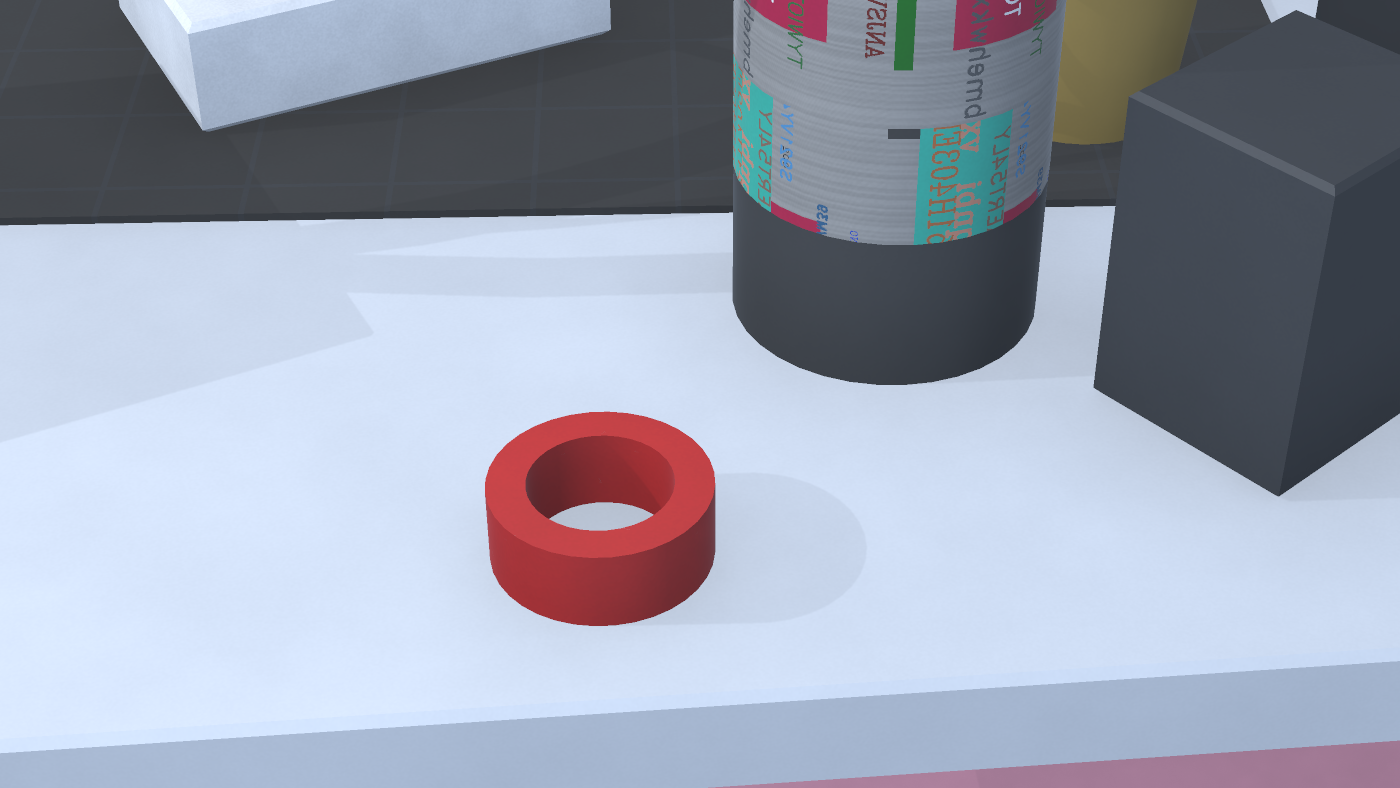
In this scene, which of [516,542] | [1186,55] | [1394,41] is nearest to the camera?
[516,542]

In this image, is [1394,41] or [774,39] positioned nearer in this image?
[774,39]

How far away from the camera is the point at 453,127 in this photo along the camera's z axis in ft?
2.140

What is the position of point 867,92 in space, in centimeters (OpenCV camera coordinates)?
(3.7, -6.6, 51.4)

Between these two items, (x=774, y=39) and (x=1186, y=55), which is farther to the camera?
(x=1186, y=55)

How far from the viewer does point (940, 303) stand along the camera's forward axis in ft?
1.798

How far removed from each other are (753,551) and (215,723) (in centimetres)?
12.1

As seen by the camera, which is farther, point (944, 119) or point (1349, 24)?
point (1349, 24)

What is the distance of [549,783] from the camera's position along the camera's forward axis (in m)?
0.487

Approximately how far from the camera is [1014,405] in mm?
554

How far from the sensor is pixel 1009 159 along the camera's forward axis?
53.3cm

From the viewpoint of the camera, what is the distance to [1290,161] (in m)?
0.485

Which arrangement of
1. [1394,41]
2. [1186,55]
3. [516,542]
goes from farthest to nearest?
[1186,55] > [1394,41] > [516,542]

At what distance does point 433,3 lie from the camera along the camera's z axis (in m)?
0.660

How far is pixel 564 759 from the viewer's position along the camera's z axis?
484 mm

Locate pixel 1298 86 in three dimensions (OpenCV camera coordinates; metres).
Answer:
(0.130, -0.067, 0.510)

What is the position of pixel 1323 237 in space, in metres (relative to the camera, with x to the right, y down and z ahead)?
(0.128, -0.032, 0.484)

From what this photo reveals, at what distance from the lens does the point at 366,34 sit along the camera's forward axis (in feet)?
2.150

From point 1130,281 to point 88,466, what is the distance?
241 mm

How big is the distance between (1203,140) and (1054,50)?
0.048 metres

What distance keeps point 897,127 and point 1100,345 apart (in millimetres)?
76

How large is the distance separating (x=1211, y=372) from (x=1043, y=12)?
0.088m

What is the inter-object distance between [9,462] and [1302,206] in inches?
11.51
